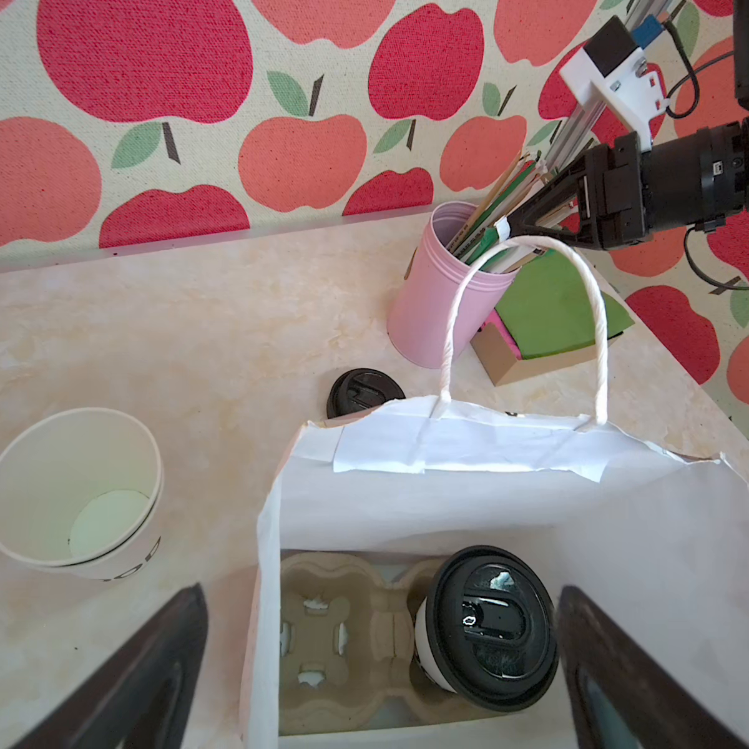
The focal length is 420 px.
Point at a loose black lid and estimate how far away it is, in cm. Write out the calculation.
Position in the image: (362, 391)
Opposite edges: (328, 398), (393, 380)
Size in the image = sqrt((393 - 328)**2 + (398 - 380)**2) = 67 px
True size ~ 7.6 cm
Distance = focal length * true size / size in the image = 420 * 7.6 / 67 = 47.6 cm
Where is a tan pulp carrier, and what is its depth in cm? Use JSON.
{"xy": [334, 630], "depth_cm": 32.5}
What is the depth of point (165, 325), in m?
0.46
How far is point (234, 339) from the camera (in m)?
0.47
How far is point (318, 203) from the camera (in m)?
0.60
